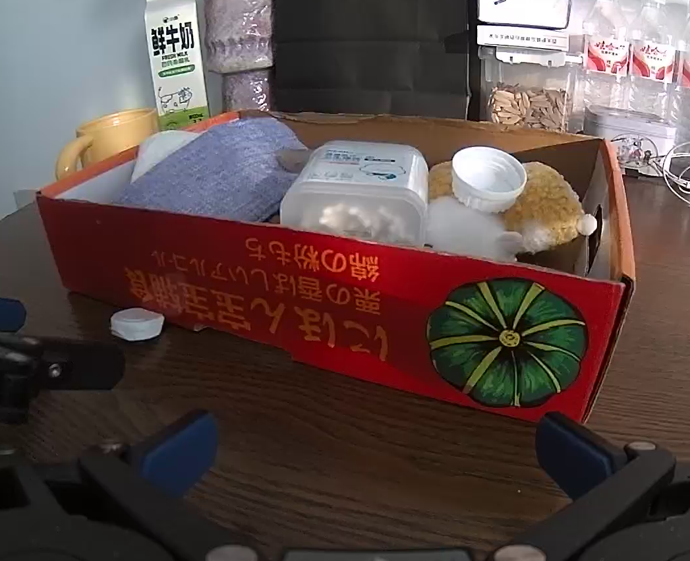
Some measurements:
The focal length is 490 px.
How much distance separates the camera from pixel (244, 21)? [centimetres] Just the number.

58.2

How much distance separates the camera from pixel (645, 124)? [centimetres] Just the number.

44.6

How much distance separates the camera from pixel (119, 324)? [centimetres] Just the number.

23.9

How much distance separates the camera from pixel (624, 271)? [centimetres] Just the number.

14.4

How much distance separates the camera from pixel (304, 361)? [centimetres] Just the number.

22.3

